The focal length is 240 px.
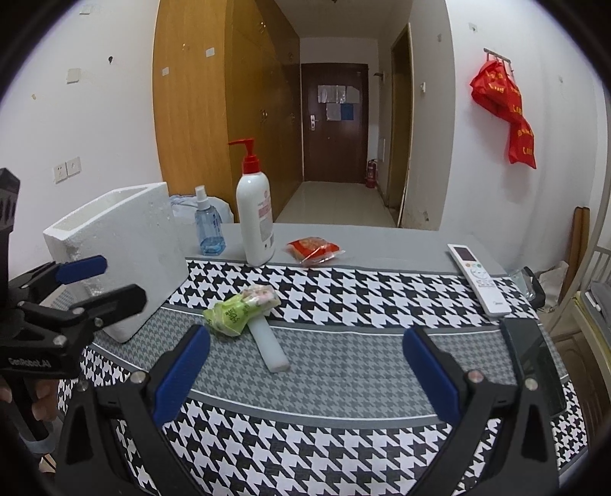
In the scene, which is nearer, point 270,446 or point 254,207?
point 270,446

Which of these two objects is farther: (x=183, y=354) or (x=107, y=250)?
(x=107, y=250)

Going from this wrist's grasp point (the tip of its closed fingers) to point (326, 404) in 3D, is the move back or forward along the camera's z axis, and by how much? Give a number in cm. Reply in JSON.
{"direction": "forward", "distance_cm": 5.4}

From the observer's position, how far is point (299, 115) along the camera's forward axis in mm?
3160

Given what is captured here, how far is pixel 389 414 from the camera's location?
16.8 centimetres

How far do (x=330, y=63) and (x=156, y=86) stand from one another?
110.62 inches

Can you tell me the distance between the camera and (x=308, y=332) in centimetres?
25.9

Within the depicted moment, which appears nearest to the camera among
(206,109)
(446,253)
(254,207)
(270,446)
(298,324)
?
(270,446)

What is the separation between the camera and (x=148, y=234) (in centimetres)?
25.7

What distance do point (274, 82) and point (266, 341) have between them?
2433mm

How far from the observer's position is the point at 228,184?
1.371 meters

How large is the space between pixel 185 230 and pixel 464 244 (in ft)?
2.122

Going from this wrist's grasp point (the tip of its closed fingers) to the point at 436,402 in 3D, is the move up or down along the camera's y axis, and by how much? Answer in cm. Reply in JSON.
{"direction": "down", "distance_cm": 1.8}

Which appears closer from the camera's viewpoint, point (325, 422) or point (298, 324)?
point (325, 422)

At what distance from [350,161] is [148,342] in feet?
12.311

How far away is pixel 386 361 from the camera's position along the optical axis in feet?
0.718

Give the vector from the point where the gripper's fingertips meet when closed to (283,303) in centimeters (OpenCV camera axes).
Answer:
(-3.0, 2.1, 17.2)

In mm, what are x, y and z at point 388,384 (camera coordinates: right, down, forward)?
(80, 122, 196)

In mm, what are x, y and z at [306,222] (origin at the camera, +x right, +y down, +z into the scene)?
(9, -374, 2327)

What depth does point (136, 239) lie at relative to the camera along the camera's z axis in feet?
0.781

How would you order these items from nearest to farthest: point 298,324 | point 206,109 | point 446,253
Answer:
point 298,324, point 446,253, point 206,109

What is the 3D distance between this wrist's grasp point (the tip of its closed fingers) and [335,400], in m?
0.113

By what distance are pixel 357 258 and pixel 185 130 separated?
56.60 inches

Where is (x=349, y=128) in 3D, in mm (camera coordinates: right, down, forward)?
(678, -2044, 3182)

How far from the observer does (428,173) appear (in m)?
1.327

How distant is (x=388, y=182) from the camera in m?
2.598

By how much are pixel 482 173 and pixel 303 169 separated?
9.944ft
